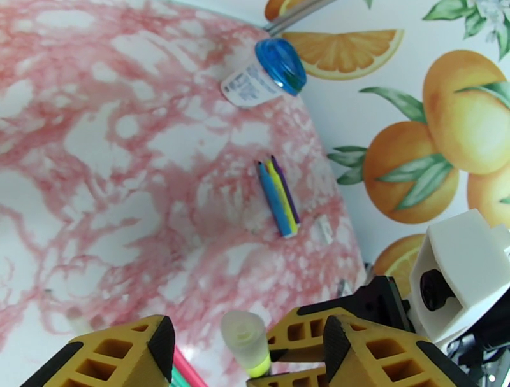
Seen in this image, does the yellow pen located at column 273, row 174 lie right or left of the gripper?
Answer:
Right.
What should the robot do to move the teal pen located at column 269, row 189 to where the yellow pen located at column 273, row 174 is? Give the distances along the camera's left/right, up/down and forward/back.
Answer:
Right 0.7 cm, up 2.5 cm and forward 1.5 cm.
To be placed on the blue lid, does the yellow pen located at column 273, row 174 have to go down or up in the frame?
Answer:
Up.
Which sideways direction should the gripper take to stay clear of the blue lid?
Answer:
Left.
